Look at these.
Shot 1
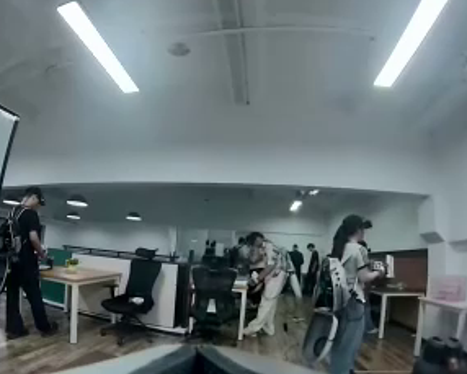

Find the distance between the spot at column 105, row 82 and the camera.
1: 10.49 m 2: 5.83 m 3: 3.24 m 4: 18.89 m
3: 3.24 m

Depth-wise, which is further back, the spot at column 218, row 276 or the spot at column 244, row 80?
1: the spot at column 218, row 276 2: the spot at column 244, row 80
2: the spot at column 244, row 80

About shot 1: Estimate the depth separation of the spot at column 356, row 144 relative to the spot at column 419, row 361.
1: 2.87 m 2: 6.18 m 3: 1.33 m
1: 2.87 m

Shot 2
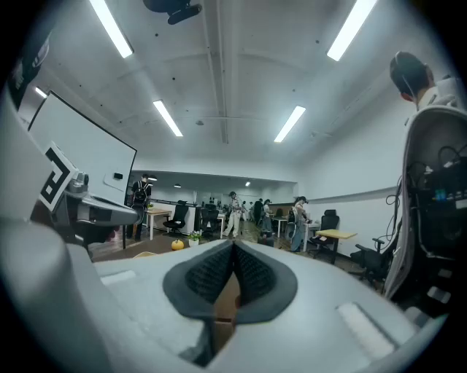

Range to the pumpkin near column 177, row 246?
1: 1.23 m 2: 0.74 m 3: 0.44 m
2: 0.74 m

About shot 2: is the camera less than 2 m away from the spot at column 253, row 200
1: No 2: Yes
1: No

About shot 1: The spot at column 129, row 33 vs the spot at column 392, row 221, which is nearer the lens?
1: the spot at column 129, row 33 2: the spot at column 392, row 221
1: the spot at column 129, row 33

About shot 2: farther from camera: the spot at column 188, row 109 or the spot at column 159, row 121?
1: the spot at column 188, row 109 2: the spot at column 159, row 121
2: the spot at column 159, row 121

